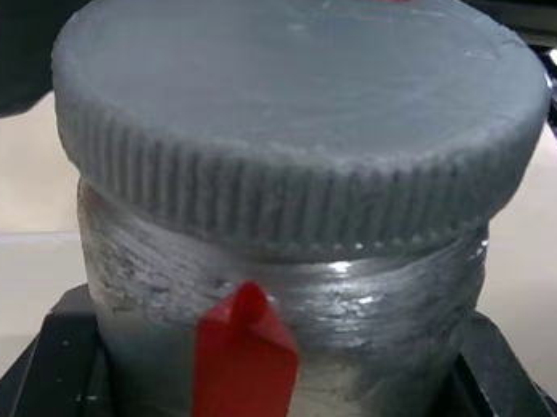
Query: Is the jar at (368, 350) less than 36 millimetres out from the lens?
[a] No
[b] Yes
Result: a
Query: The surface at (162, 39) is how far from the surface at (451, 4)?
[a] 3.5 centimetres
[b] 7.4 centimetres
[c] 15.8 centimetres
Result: a
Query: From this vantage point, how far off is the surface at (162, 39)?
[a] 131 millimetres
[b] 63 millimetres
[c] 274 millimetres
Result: b
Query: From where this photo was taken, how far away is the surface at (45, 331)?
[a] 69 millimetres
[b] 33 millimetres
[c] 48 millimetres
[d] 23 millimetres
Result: a
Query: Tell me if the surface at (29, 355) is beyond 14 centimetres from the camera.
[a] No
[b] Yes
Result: a
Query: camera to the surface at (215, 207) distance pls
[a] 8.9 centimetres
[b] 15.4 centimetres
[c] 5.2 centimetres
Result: c
